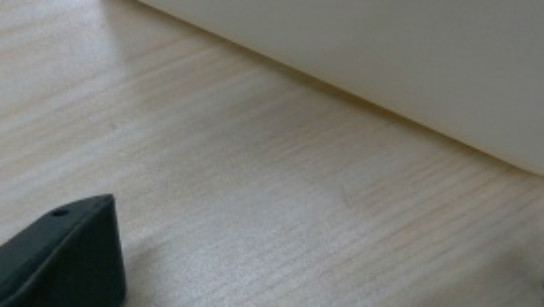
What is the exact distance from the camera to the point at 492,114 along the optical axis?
0.299ft

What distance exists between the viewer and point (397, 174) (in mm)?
109

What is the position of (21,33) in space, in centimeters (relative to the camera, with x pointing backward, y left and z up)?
(-13.9, 7.6, 3.6)

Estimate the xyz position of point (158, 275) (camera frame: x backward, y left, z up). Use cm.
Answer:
(-9.9, 2.5, -2.7)

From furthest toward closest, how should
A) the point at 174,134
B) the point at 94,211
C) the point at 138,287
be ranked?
the point at 174,134 > the point at 138,287 > the point at 94,211

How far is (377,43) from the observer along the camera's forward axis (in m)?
0.093

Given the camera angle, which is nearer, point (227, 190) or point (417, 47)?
point (417, 47)

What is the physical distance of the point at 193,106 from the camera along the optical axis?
12.2cm

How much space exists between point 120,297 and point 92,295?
0.062 ft

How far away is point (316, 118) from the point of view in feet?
0.389

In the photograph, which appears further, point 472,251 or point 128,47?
point 128,47

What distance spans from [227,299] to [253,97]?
55 millimetres

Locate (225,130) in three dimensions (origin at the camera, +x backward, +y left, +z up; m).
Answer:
(-0.118, 0.012, 0.006)

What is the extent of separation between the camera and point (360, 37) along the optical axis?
95 millimetres

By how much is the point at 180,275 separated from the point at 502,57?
80mm

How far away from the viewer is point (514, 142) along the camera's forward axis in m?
0.094

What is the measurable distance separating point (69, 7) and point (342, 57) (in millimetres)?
93

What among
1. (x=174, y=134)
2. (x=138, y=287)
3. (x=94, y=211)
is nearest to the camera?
(x=94, y=211)

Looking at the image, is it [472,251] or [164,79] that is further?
[164,79]

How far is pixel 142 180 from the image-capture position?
0.111 m

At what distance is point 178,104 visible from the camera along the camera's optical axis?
12.3 centimetres

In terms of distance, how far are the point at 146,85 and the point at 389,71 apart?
0.223ft

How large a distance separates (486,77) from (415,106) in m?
0.020
